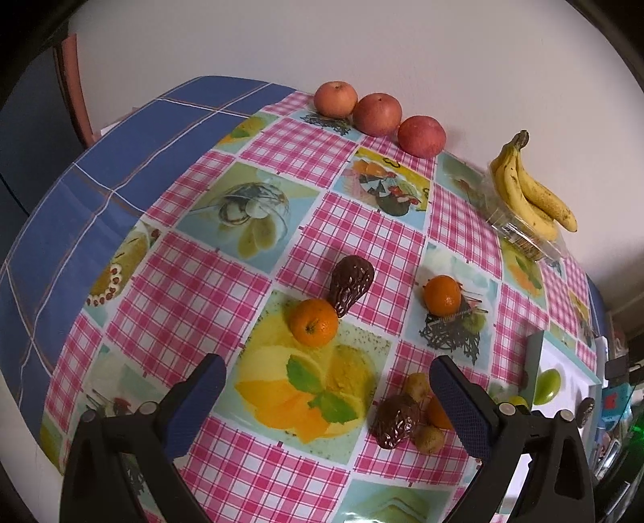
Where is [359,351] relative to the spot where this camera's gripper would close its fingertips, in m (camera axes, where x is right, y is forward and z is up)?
(0.028, 0.070, -0.022)

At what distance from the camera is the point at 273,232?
0.755 feet

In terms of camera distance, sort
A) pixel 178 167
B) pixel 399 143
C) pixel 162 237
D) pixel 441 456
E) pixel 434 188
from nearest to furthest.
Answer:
pixel 441 456
pixel 162 237
pixel 178 167
pixel 434 188
pixel 399 143

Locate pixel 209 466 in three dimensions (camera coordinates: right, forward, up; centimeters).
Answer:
(-9.0, 13.6, -14.1)

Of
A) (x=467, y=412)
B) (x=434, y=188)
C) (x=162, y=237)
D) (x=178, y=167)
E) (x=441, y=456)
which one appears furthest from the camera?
(x=434, y=188)

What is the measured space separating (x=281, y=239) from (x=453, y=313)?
7.03 inches

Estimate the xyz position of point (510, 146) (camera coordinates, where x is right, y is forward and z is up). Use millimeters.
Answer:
(266, 241, 197)

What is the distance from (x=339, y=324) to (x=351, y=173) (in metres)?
0.18

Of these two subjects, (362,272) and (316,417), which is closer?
(316,417)

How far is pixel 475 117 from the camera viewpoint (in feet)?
0.99

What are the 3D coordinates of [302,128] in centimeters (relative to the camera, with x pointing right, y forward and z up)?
(-3.4, 30.9, 22.5)

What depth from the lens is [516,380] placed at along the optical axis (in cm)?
21.5

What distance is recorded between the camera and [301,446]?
0.16 metres

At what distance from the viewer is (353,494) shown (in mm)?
145

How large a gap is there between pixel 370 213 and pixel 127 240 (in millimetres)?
266

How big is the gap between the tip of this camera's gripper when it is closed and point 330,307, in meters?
0.05

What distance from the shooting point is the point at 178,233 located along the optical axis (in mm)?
209

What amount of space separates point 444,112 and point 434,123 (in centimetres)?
7.2

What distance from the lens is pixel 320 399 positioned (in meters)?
0.18

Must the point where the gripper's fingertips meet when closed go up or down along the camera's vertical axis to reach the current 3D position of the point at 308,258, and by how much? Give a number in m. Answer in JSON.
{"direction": "up", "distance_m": 0.058}

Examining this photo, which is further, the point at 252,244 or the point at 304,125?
the point at 304,125

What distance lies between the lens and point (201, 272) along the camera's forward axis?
0.653ft

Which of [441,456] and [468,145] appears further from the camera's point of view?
[468,145]

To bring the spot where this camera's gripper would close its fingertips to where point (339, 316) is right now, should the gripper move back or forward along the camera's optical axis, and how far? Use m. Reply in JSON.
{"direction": "forward", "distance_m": 0.069}

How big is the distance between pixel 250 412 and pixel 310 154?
289 mm

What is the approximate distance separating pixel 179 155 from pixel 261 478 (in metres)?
0.37

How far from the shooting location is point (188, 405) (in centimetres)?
6.9
